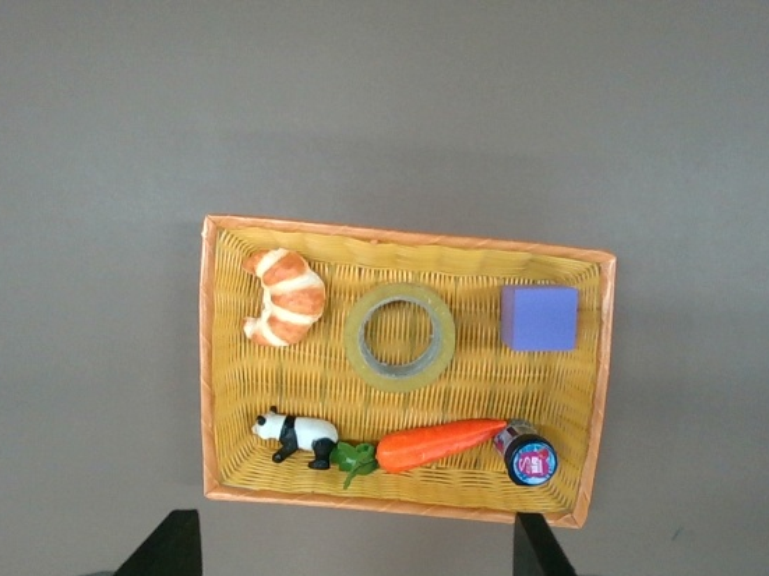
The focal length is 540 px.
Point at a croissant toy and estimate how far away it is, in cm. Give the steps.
Position in the image: (292, 286)
Edge pixels: (284, 250), (284, 345)
Apparent size = 345 - 250 = 95 px
True size ≈ 9.5 cm
Depth = focal length * true size / apparent size = 540 * 9.5 / 95 = 54.0 cm
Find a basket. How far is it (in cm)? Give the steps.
Position in the image: (556, 391)
Edge pixels: (200, 355), (606, 387)
Apparent size = sqrt((606 - 200)^2 + (387 - 355)^2) = 407 px
True size ≈ 40.1 cm
Depth = focal length * true size / apparent size = 540 * 40.1 / 407 = 53.2 cm
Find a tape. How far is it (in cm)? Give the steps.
Position in the image: (406, 377)
Edge pixels: (344, 338), (455, 338)
Apparent size = 455 - 344 = 111 px
True size ≈ 11.2 cm
Depth = focal length * true size / apparent size = 540 * 11.2 / 111 = 54.5 cm
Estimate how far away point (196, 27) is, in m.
0.543
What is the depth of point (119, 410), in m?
0.603
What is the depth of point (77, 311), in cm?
58.6
